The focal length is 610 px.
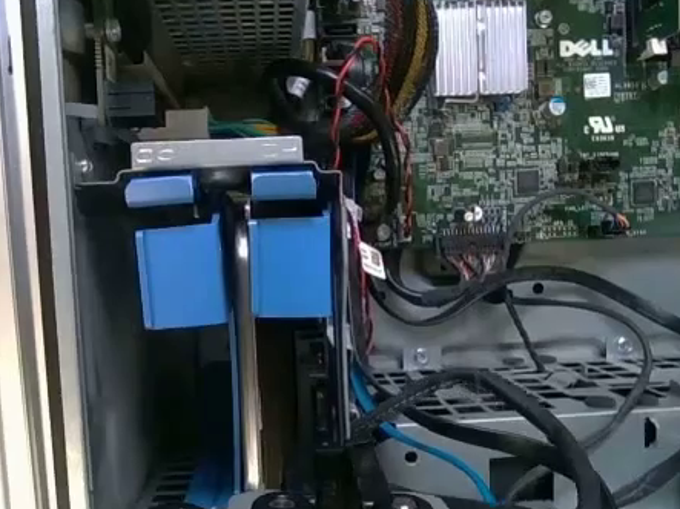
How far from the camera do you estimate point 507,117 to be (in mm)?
307

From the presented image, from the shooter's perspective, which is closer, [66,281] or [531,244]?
[66,281]

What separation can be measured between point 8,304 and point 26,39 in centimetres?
19.9

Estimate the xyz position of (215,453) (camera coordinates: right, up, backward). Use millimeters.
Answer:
(-52, -83, -247)

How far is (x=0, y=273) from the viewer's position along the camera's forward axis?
29.4 centimetres

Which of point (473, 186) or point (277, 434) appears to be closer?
point (277, 434)

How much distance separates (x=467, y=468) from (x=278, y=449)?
0.261ft

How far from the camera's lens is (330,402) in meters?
0.168

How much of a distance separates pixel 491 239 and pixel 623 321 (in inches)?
3.29

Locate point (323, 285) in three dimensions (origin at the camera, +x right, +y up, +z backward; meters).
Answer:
(-0.005, -0.008, -0.159)

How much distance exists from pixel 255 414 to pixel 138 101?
0.093 metres

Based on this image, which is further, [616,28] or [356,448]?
[616,28]

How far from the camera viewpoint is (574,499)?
0.223m

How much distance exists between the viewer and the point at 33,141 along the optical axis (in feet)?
0.455

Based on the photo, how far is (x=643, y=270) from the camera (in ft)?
1.090

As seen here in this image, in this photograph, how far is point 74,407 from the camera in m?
0.141

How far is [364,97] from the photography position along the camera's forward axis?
0.222m

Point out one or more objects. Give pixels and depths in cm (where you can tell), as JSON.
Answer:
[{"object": "disk", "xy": [290, 262], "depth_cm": 15.8}, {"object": "black wire plug", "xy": [318, 390]}]
